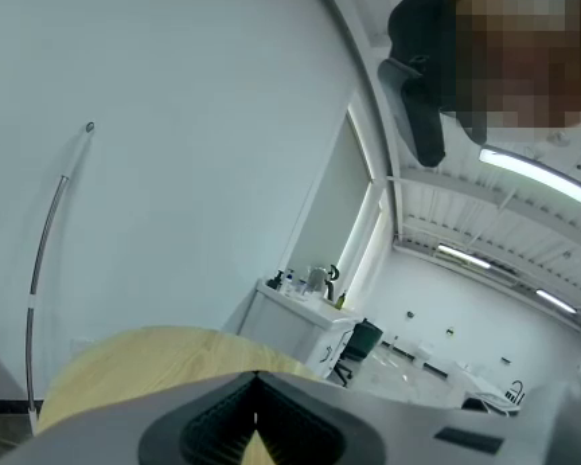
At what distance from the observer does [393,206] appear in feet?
11.47

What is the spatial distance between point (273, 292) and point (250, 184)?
589 millimetres

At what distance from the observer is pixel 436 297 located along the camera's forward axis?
4087 mm

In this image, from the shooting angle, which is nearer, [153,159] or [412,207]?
[153,159]

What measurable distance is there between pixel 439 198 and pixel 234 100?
120.94 inches

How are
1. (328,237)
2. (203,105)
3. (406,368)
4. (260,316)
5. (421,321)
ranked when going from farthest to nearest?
1. (421,321)
2. (406,368)
3. (328,237)
4. (260,316)
5. (203,105)

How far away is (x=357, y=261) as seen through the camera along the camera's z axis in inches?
104.79

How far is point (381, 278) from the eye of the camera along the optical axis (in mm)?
4533

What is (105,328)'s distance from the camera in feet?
1.54

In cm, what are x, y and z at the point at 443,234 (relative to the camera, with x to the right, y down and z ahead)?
(278.3, -6.8, 340.6)

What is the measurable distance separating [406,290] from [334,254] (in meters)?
3.28

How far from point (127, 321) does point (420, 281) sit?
522.9cm

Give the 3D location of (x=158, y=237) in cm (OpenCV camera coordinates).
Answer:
(-45.7, 0.1, 61.9)

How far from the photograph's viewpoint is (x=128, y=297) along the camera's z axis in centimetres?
54.2

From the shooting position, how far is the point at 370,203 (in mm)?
2578

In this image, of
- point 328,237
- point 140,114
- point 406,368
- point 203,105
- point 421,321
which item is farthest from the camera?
point 421,321

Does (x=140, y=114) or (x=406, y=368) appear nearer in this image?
(x=140, y=114)

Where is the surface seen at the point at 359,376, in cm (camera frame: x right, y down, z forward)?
(103.5, 192.6, 232.7)

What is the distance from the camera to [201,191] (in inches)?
29.01

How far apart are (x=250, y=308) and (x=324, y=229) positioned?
3.277 feet

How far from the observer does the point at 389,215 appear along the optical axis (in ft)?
11.34

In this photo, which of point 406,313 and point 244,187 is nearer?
point 244,187

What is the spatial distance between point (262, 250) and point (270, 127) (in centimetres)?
63.5
